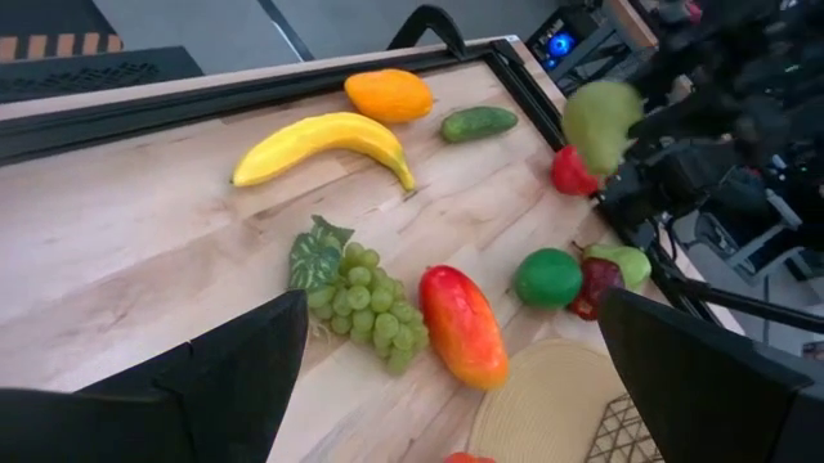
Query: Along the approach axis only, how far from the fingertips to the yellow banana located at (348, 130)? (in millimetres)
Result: 327 mm
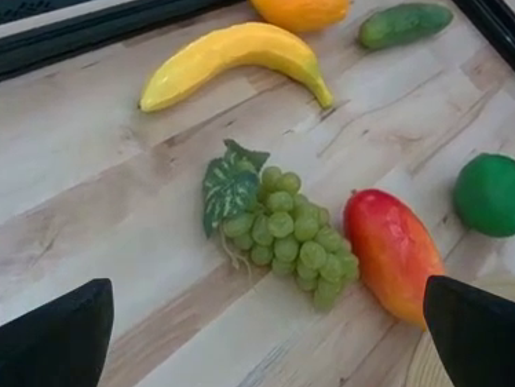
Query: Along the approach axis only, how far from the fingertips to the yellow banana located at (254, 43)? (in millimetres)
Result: 326 mm
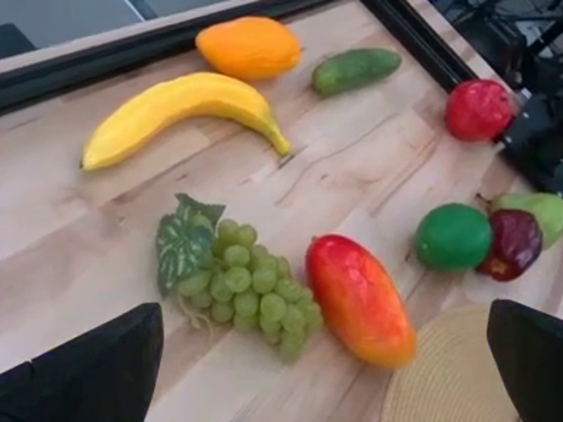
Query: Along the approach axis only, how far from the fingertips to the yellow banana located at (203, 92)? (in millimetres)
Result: 326 mm
